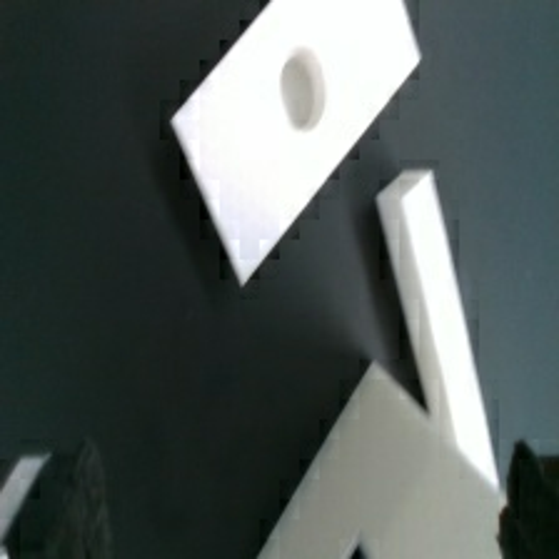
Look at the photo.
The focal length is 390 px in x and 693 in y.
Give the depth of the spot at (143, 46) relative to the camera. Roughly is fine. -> 213 mm
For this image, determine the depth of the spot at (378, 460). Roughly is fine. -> 211 mm
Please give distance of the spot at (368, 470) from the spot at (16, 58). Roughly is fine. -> 219 mm
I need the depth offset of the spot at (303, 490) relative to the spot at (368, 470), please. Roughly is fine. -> 35 mm
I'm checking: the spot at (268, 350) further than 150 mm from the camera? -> yes
